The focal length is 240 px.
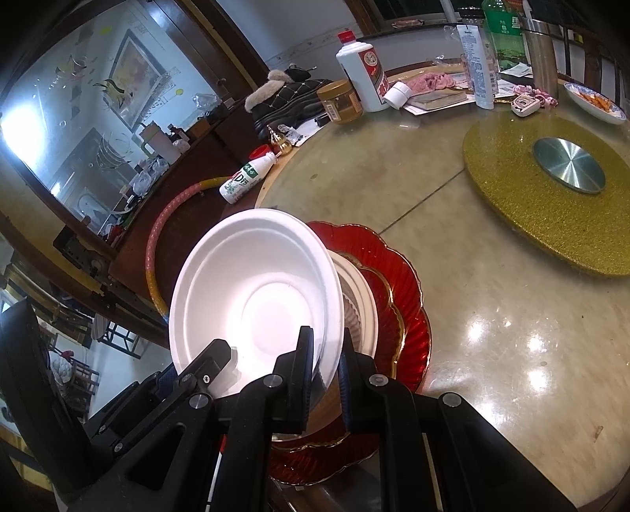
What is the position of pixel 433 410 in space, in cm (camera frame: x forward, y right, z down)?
(6.7, 3.8, 4.8)

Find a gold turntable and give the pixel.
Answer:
(551, 185)

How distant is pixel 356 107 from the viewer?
0.395 m

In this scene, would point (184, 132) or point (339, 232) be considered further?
point (184, 132)

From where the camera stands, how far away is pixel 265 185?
479mm

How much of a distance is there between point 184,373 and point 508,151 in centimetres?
40.6

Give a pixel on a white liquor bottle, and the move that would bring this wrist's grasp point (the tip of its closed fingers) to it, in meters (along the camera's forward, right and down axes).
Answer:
(362, 75), offset (0.211, 0.076, -0.403)

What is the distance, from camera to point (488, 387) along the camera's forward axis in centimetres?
14.4

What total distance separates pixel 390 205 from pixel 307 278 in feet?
0.612

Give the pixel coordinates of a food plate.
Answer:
(595, 102)

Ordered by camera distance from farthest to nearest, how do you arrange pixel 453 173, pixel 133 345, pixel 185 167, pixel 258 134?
pixel 133 345 > pixel 185 167 > pixel 258 134 > pixel 453 173

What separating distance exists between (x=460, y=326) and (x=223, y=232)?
203mm

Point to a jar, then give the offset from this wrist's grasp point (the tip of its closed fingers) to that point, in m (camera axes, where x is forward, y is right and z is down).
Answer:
(341,102), offset (0.253, 0.036, -0.358)

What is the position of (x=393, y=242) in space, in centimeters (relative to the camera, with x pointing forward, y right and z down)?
(25.8, 7.9, -3.2)

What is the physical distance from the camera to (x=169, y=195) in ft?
3.068

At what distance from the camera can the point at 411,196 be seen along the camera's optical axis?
0.280 m

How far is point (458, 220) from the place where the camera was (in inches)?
9.19

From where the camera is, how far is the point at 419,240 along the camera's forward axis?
24.5cm

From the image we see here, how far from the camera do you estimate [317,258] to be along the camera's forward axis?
0.114m

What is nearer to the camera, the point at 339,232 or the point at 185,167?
the point at 339,232

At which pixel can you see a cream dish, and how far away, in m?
(360,311), 0.141 m

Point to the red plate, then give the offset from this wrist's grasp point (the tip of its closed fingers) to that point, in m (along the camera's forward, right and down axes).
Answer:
(410,299), offset (0.011, 0.053, -0.019)

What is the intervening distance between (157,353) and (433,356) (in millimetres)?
2182
